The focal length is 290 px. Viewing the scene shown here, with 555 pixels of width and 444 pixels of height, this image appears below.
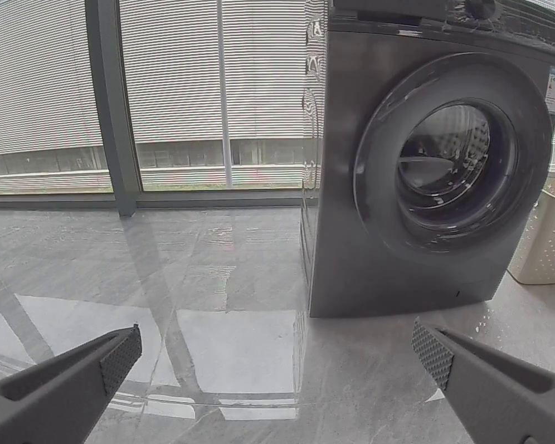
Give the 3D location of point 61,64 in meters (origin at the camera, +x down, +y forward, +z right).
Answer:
(-0.709, 1.014, -1.013)

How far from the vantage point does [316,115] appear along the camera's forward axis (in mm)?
582

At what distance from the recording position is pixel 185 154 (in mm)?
1301

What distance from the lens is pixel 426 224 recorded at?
0.639m

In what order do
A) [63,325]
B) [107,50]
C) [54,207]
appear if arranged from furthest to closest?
[54,207] → [107,50] → [63,325]

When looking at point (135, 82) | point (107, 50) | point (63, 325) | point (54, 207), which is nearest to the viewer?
point (63, 325)

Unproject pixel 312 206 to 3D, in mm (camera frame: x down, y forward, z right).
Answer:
(-38, 700, 85)

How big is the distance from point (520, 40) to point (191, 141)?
124.8cm

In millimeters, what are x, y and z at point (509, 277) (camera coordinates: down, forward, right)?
(224, 888, 843)

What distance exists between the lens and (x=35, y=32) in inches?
36.00

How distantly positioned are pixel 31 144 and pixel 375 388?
6.038 feet

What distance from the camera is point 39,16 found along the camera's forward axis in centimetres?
87.9

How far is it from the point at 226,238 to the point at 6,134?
1399 millimetres

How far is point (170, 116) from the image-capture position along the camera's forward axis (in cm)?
120.0

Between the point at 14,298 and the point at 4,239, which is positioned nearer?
the point at 14,298

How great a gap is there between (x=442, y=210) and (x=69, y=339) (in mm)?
1060

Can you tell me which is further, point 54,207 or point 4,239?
point 54,207

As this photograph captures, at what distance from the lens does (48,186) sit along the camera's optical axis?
4.454 feet

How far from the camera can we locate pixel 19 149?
1224 mm

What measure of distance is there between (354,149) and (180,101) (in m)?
0.944

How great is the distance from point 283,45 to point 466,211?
936 mm

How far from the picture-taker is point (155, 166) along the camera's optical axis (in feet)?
4.351

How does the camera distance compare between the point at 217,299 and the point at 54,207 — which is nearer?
the point at 217,299
